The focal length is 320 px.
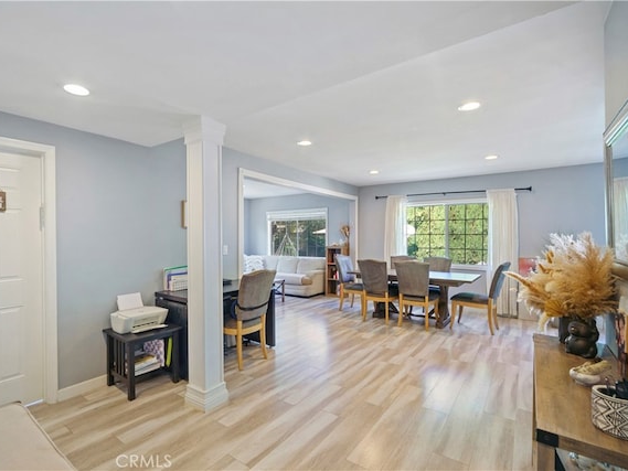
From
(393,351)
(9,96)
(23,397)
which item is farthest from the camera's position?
(393,351)

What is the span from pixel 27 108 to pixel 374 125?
2792 millimetres

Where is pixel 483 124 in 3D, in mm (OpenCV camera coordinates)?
(1621, -1067, 3134)

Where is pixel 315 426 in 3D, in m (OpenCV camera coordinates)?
(0.00, 1.32, 2.21)

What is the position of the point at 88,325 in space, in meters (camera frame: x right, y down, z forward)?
(-1.95, 0.78, 2.71)

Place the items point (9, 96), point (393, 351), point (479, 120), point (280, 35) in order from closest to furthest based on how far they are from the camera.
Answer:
1. point (280, 35)
2. point (9, 96)
3. point (479, 120)
4. point (393, 351)

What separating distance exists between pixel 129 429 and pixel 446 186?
594 centimetres

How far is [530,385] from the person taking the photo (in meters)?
2.87

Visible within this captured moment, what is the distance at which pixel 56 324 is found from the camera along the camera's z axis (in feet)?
8.21

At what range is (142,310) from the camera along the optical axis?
9.33ft

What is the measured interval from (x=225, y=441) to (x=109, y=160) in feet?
8.28

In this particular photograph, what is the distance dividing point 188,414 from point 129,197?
1990mm

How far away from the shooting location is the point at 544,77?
7.33 feet

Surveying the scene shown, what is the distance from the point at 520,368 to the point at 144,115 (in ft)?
13.3

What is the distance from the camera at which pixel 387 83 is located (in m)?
2.27

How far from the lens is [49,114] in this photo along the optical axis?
230 cm

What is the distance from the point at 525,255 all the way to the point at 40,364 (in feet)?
21.3

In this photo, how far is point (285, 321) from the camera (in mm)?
4971

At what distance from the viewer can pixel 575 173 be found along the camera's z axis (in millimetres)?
5129

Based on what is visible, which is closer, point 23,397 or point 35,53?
point 35,53

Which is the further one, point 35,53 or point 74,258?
point 74,258

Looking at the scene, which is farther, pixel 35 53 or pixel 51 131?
pixel 51 131

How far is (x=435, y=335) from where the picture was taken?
429 centimetres
